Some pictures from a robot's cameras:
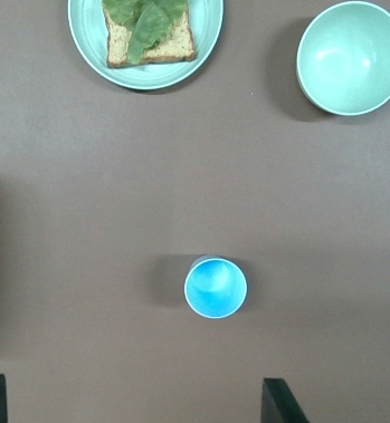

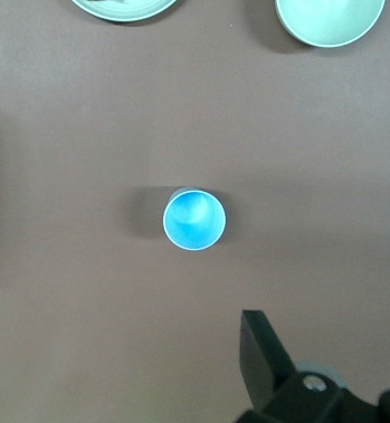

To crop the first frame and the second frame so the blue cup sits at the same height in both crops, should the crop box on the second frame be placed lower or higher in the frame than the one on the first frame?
higher
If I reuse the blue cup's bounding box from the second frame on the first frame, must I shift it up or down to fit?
down
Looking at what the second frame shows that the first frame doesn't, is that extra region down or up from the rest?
down
